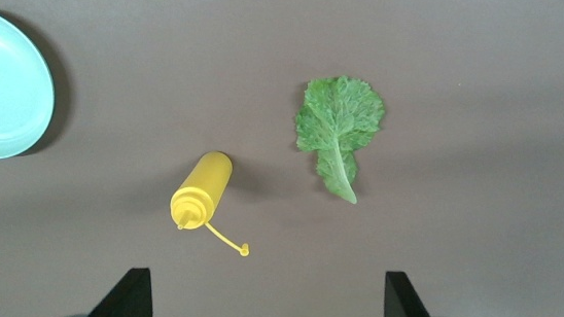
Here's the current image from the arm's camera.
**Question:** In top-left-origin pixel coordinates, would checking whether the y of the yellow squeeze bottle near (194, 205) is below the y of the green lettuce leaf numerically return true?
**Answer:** No

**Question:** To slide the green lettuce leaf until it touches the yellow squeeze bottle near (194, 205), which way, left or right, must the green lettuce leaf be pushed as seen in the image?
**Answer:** Left

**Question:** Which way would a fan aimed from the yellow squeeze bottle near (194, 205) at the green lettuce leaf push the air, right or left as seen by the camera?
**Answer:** Right

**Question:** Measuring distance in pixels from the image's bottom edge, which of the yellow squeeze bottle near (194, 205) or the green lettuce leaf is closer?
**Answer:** The yellow squeeze bottle

